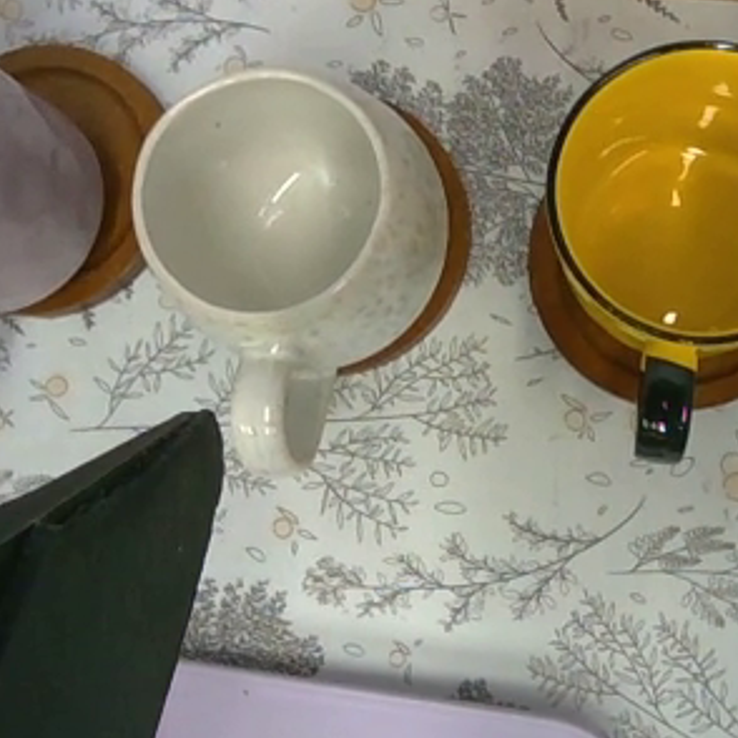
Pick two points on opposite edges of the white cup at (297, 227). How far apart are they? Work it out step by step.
Actual size: about 9.6 cm
Edges: (226, 76), (360, 360)
Size in the image = sqrt((360 - 226)^2 + (360 - 76)^2) = 314 px
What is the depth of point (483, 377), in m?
0.370
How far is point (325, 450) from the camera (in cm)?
37.1
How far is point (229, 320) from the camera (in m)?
0.283
